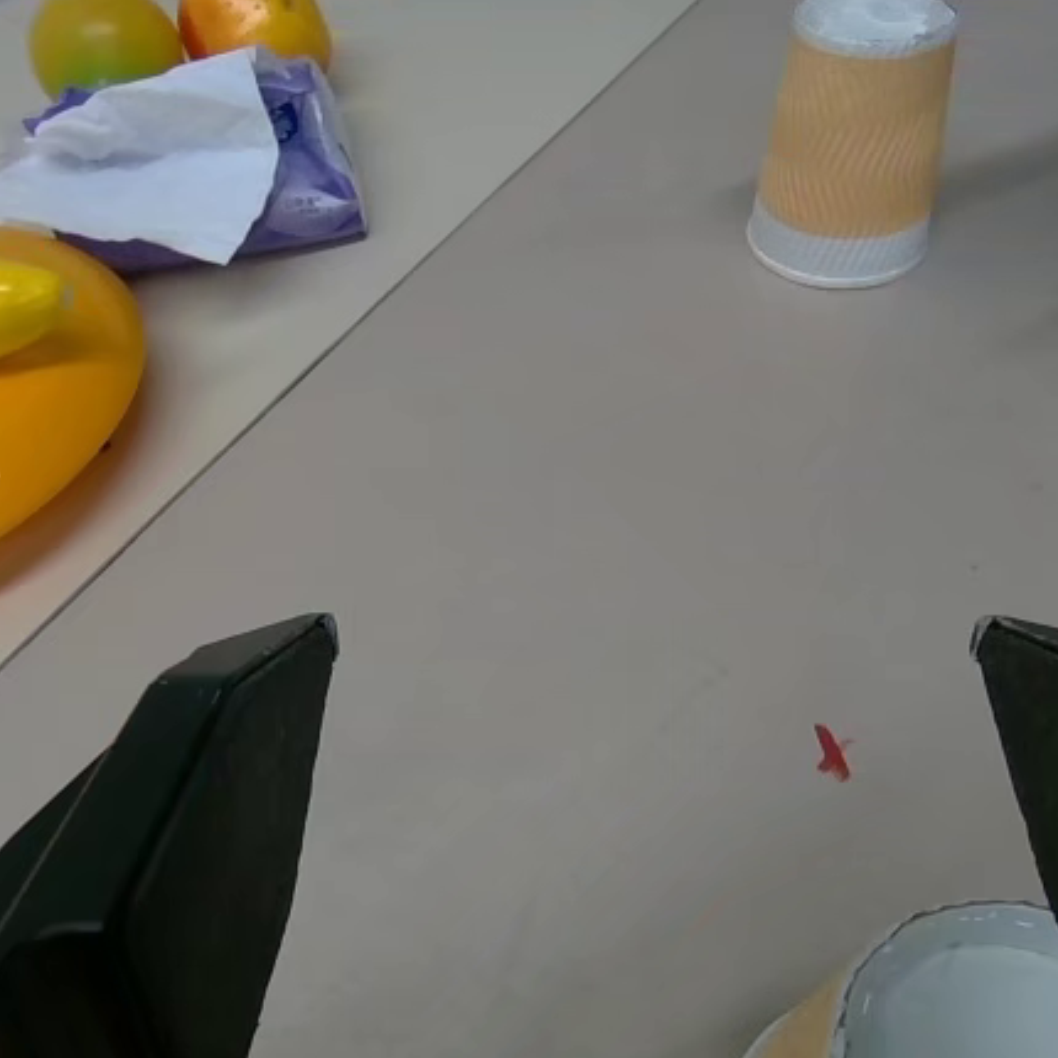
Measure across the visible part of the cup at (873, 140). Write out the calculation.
Real size ≈ 5.9 cm
Endpoints: (775, 124), (940, 152)
Size in the image = √((940 - 775)² + (152 - 124)²) = 167 px
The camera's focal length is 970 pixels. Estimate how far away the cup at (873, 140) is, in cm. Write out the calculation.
Depth = focal length × real size / size in the image = 970 × 5.9 / 167 = 34.3 cm
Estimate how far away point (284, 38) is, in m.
0.445
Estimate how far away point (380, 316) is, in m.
0.367
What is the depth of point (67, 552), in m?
0.301
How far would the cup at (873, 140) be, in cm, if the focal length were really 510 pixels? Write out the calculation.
Depth = focal length × real size / size in the image = 510 × 5.9 / 167 = 18.0 cm
